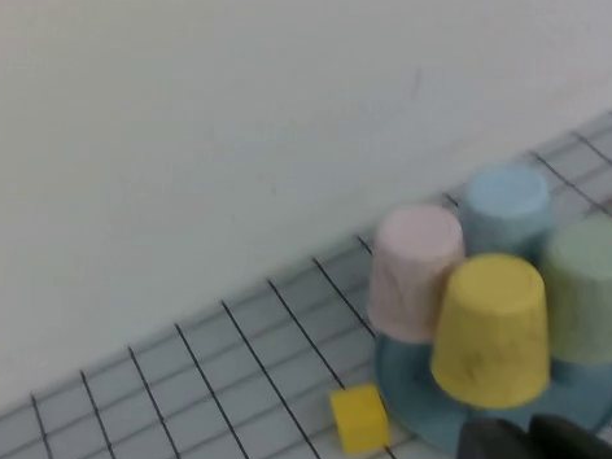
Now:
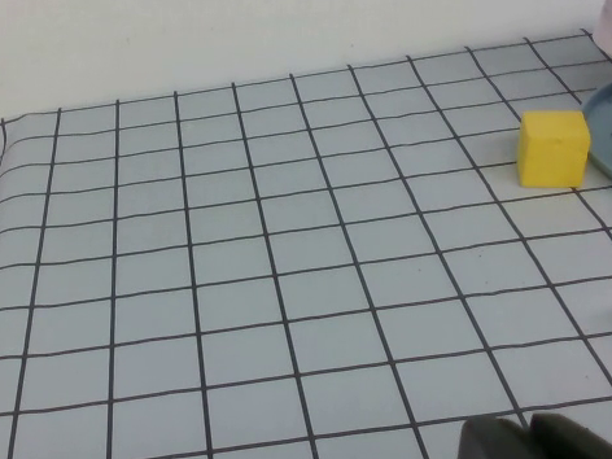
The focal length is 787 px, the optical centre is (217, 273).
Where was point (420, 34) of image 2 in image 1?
[228, 285]
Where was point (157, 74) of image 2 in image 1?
[11, 390]
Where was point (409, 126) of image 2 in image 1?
[243, 395]
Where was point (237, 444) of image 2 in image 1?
out of view
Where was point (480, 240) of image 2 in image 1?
out of view
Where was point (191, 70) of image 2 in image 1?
[41, 377]
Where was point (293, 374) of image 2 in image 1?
out of view
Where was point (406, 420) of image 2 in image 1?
out of view
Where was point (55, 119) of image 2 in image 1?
out of view
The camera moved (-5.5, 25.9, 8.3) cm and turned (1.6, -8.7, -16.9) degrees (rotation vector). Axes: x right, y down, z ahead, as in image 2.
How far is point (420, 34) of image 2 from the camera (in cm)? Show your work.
In image 1: (228, 285)
Lens distortion: small
Without the rotation = (228, 285) rotated by (-1.6, 8.7, 16.9) degrees = (340, 327)
Parallax in y = 327 - 34 = 293 px
Pixels from centre = 327 - 273 = 54 px
Depth = (focal length * move down - pixels from centre * move ahead) / parallax = (787 * 25.9 - 54 * 8.3) / 293 = (20383.3 - 448.2) / 293 = 19935.1 / 293 = 68.0 cm
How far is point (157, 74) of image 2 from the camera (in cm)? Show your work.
In image 1: (11, 390)
Lens distortion: small
Without the rotation = (11, 390) rotated by (-1.6, 8.7, 16.9) degrees = (105, 362)
Parallax in y = 362 - 74 = 288 px
Pixels from centre = 362 - 273 = 89 px
Depth = (focal length * move down - pixels from centre * move ahead) / parallax = (787 * 25.9 - 89 * 8.3) / 288 = (20383.3 - 738.7) / 288 = 19644.6 / 288 = 68.2 cm
